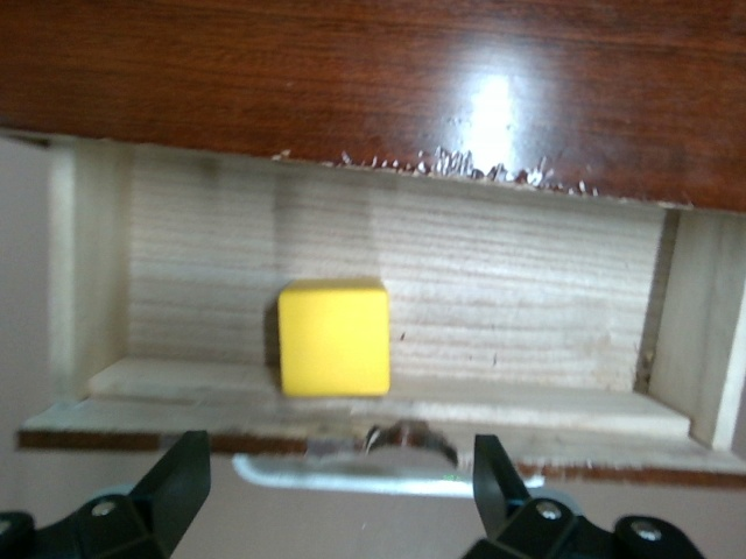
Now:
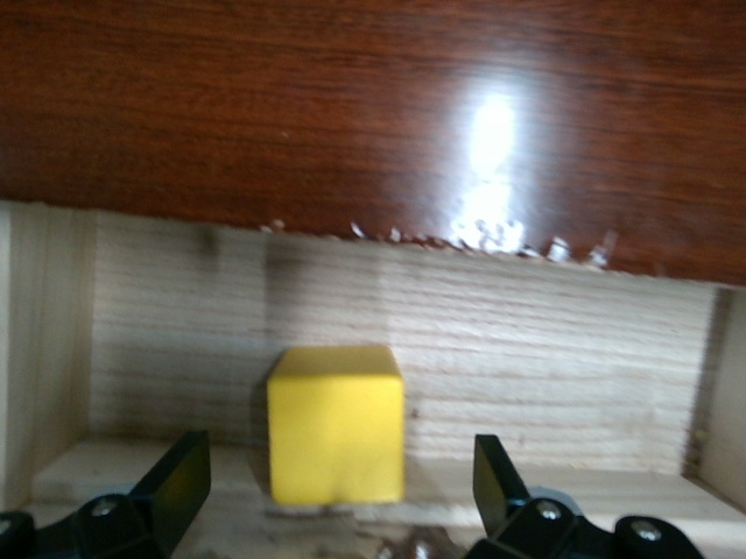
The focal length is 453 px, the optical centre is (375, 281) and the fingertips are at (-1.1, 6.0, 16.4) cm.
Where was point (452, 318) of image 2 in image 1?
[434, 254]
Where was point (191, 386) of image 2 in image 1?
[213, 313]
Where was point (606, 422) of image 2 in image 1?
[568, 344]
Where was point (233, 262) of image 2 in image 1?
[248, 207]
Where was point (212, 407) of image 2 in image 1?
[231, 331]
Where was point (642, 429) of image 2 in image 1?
[599, 350]
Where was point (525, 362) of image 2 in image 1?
[496, 293]
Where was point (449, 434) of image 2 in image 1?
[432, 355]
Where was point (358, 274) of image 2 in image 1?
[353, 216]
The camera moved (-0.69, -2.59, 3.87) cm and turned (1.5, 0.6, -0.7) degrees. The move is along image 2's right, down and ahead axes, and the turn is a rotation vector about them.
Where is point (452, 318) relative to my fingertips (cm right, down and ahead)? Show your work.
Match in image 1: (434, 254)
Lens distortion: small
Without the rotation = (434, 254) rotated by (-1.5, -0.6, 0.7) degrees = (429, 267)
Disparity in y = 267 - 318 = -51 px
Pixels from centre = 267 - 281 = -14 px
Depth = (focal length * move down - pixels from centre * move ahead) / disparity = (453 * (-2.59) - (-14) * 3.87) / (-51) = (-1173.27 - (-54.18)) / (-51) = -1119.09 / (-51) = 21.9 cm
Right of the camera = (x - centre x) * depth / focal length = (452 - 375) * 21.9 / 453 = 3.7 cm
Down from the camera = (y - centre y) * depth / focal length = (318 - 281) * 21.9 / 453 = 1.8 cm
From the fingertips = (right, down, depth) - fingertips = (3.7, 1.8, 21.9) - (-1.1, 6.0, 16.4) = (4.8, -4.2, 5.5) cm
Would closing now pinch that exact spot? no
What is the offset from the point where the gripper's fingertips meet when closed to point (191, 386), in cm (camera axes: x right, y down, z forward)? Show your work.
Match in image 1: (213, 313)
Lens distortion: small
Without the rotation = (213, 313) rotated by (-1.5, -0.6, 0.7) degrees = (207, 323)
Disparity in y = 323 - 386 = -63 px
Pixels from centre = 323 - 281 = 42 px
Depth = (focal length * move down - pixels from centre * move ahead) / disparity = (453 * (-2.59) - 42 * 3.87) / (-63) = (-1173.27 - 162.54) / (-63) = -1335.81 / (-63) = 21.2 cm
Right of the camera = (x - centre x) * depth / focal length = (191 - 375) * 21.2 / 453 = -8.6 cm
Down from the camera = (y - centre y) * depth / focal length = (386 - 281) * 21.2 / 453 = 4.9 cm
From the fingertips = (right, down, depth) - fingertips = (-8.6, 4.9, 21.2) - (-1.1, 6.0, 16.4) = (-7.5, -1.1, 4.8) cm
Would closing now pinch that exact spot? no
